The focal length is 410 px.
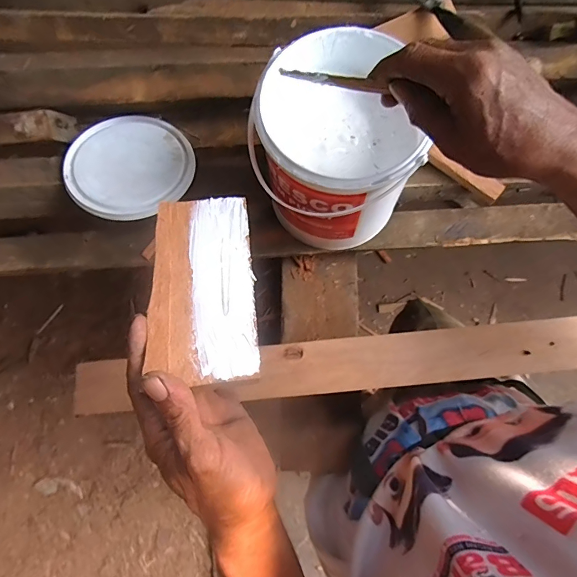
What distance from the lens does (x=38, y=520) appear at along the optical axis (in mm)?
1197

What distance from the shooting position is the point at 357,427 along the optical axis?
1.702 feet

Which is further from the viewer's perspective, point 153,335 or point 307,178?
point 307,178

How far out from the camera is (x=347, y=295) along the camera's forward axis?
587 millimetres

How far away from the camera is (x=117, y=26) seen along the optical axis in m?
0.61

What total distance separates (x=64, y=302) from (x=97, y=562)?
767 millimetres

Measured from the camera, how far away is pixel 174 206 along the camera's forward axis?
338 mm

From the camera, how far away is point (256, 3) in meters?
0.65

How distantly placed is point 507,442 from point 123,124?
0.60 meters

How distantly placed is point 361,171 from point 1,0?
1.99 m

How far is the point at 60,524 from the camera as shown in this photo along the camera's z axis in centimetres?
119.4

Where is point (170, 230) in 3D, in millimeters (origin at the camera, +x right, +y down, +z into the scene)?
(-96, -47, 330)

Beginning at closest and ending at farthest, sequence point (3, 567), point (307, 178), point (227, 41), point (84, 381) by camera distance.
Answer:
point (307, 178) < point (84, 381) < point (227, 41) < point (3, 567)

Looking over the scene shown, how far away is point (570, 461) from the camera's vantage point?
25.1 cm

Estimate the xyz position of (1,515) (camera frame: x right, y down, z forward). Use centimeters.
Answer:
(-84.3, 66.6, 119.4)

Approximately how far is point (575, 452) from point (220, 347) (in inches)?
9.51

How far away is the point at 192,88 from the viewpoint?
1.797 feet

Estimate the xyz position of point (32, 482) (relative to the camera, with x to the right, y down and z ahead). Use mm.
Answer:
(-767, 580, 1219)

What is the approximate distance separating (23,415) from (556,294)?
1699mm

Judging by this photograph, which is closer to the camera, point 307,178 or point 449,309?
point 307,178

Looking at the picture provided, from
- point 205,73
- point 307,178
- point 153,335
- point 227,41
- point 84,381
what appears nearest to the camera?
point 153,335

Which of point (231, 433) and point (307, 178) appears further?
point (307, 178)

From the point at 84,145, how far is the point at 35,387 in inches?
38.31
